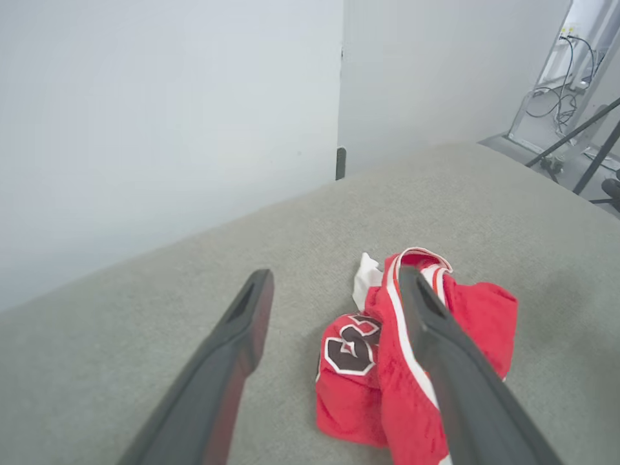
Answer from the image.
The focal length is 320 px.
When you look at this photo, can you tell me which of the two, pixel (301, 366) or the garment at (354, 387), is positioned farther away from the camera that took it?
Pixel (301, 366).

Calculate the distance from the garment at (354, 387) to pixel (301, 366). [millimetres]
About 68 mm.

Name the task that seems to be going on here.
Picking up or folding a garment

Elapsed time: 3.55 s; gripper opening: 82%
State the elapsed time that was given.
The elapsed time is 3.55 s.

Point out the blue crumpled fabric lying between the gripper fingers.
The fabric is red, not blue.

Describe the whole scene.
A crumpled red garment with white trim and a dark patch lies on a grey surface. Two dark, blurry gripper fingers reach in from the bottom of the view. Pale panels stand behind the surface, with cables and metal bars at the upper right.

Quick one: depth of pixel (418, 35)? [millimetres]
About 733 mm.

